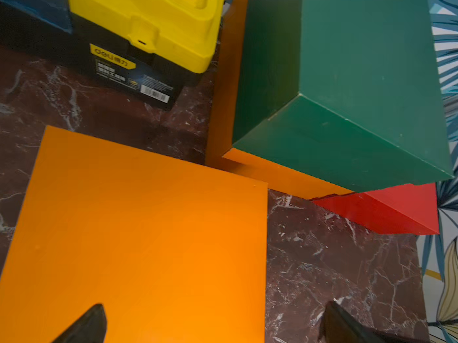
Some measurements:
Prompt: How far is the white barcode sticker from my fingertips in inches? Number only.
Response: 12.4

